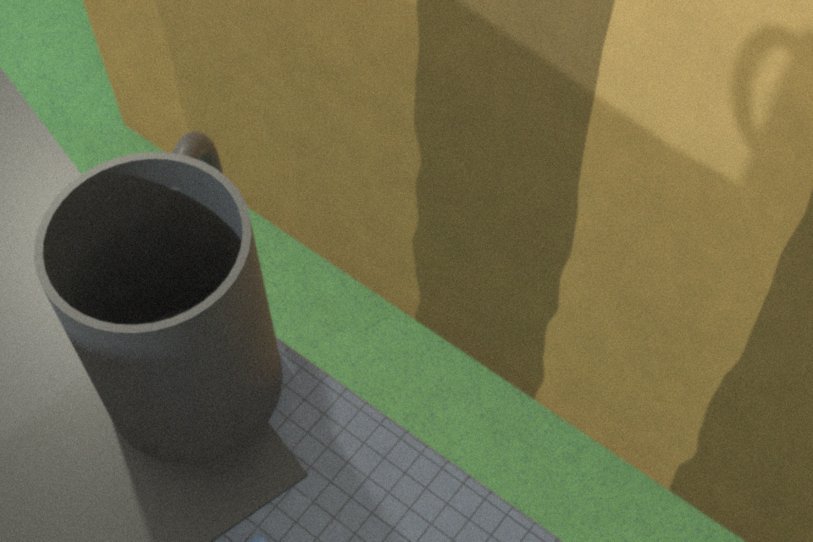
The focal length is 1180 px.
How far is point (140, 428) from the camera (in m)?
0.455
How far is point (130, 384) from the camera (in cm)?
41.9
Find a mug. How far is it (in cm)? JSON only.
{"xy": [157, 269], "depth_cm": 48.2}
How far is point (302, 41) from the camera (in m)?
1.033
